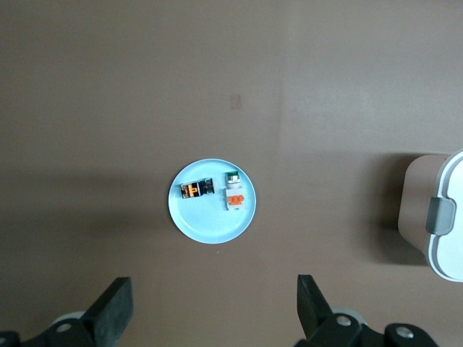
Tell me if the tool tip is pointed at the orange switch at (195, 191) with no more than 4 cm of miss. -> No.
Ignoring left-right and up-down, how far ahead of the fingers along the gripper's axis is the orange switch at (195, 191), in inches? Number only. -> 16.6
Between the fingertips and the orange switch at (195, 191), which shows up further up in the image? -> The orange switch at (195, 191).
